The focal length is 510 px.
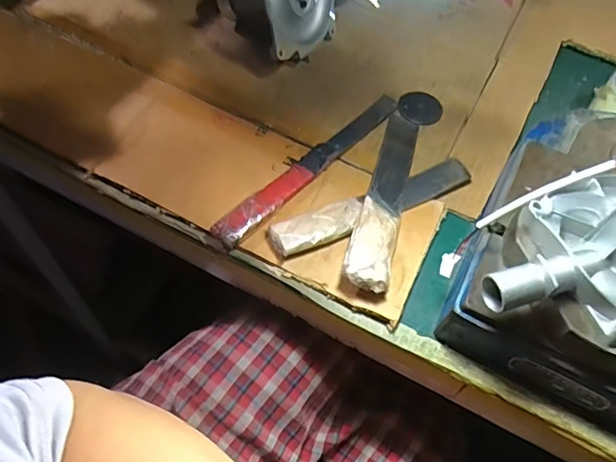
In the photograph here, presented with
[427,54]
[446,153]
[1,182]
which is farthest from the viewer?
[1,182]

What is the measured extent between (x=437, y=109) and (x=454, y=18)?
14.7 cm

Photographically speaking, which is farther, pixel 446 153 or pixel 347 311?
pixel 446 153

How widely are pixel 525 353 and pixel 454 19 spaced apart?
389 millimetres

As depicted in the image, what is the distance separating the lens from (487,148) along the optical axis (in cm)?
46.3

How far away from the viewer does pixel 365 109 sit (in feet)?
1.576

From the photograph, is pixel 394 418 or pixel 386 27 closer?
pixel 394 418

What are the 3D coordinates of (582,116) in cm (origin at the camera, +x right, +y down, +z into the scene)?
(23.6, -9.8, 43.6)

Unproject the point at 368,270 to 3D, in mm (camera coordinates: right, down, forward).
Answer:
(43, 28, 365)

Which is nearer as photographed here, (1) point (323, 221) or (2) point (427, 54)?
(1) point (323, 221)

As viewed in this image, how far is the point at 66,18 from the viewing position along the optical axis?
1.775 ft

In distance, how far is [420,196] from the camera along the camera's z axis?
0.429 metres

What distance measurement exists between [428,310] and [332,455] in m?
0.179

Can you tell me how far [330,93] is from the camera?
1.609ft

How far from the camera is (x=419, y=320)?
378mm

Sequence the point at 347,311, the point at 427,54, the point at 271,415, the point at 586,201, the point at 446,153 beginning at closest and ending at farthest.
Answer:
the point at 586,201
the point at 347,311
the point at 271,415
the point at 446,153
the point at 427,54

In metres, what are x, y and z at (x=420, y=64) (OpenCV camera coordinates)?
(0.114, -0.169, 0.518)

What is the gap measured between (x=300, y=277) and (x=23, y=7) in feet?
1.436

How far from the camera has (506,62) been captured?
0.532 m

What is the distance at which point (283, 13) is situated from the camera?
47.6 centimetres

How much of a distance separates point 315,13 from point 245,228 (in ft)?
0.818

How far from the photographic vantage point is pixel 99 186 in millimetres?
431

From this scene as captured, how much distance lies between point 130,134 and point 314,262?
20.7 centimetres
